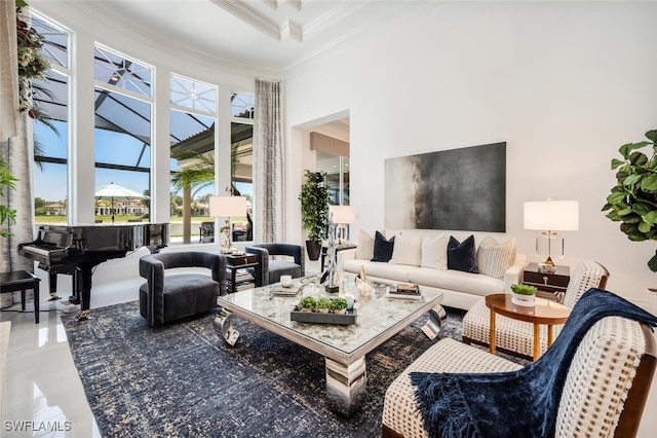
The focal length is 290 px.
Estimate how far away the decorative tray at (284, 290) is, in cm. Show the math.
Opposite edges: (269, 292), (302, 289)
Actual size ~ 29.9 cm
Size in the image = sqrt((302 - 269)**2 + (292 - 289)**2) = 33 px
Depth = focal length * actual size / size in the image = 290 * 29.9 / 33 = 262.8 cm
